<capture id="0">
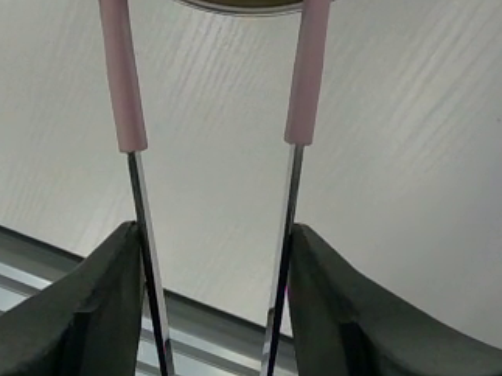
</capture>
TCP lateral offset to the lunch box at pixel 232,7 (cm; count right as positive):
0.5
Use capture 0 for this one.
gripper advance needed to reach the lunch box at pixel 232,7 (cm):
7.5
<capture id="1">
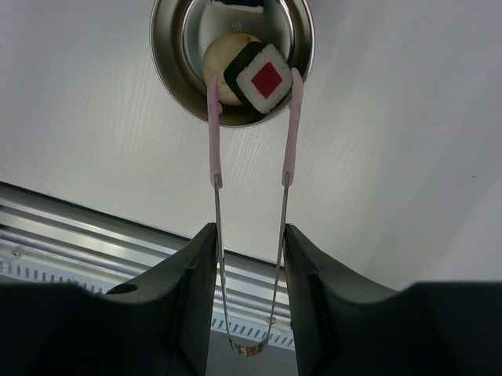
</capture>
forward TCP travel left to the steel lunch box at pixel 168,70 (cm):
14.7
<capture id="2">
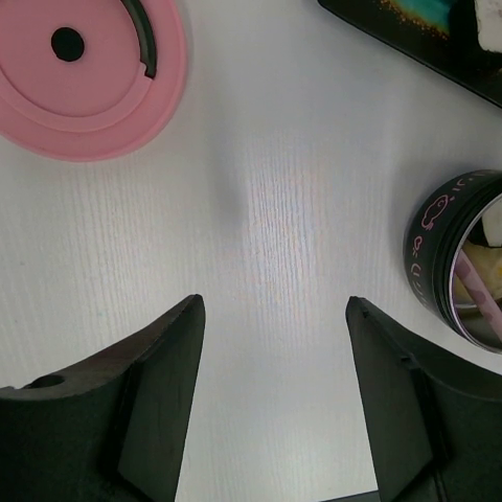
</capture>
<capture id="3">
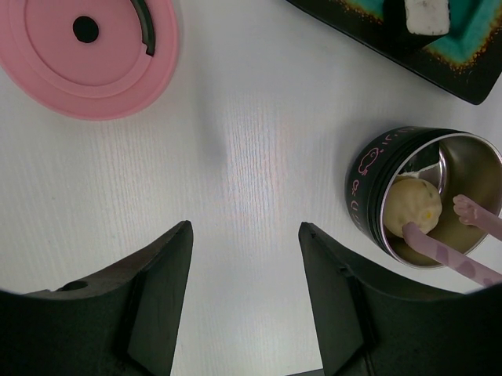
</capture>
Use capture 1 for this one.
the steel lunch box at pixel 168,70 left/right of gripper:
left
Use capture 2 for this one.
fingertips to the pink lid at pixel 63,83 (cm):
17.7
